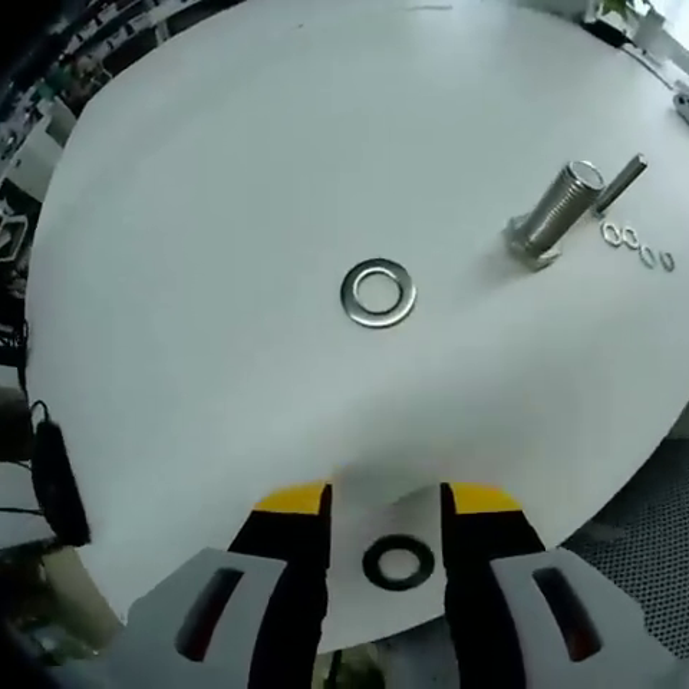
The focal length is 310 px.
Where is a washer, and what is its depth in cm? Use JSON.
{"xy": [376, 266], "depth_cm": 15.2}
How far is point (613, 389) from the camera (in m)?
0.138
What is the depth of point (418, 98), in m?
0.177
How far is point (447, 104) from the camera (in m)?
0.175
